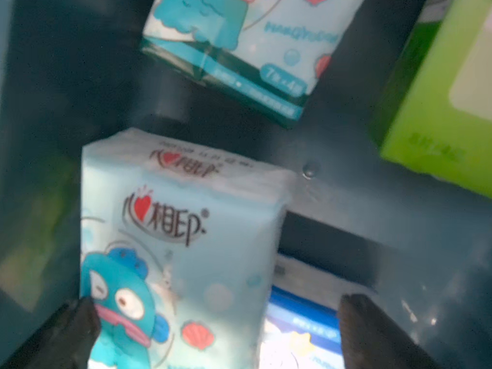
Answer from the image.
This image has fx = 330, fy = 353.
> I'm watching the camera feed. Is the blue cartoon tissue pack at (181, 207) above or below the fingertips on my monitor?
above
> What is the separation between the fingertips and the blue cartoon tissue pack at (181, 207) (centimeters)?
roughly 4.0 cm
